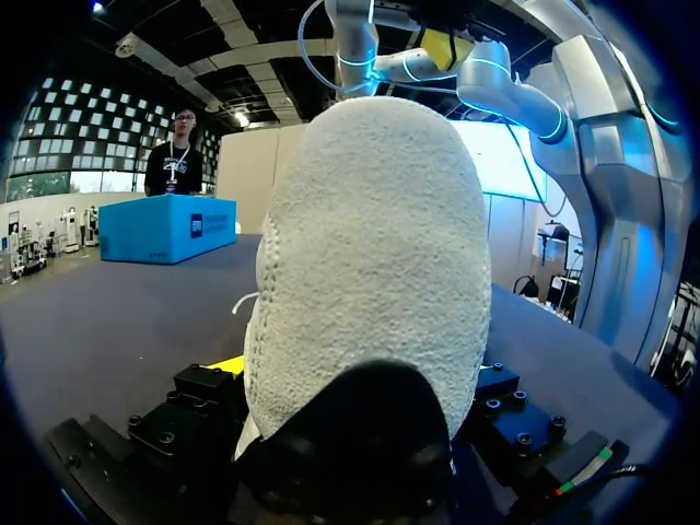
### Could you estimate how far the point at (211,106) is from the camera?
13.7 feet

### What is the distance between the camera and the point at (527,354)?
0.5 feet

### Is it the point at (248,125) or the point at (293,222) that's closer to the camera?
the point at (293,222)

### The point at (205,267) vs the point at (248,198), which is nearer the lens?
the point at (205,267)

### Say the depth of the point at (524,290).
6.6 feet

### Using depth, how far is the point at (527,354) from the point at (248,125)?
21.7 feet

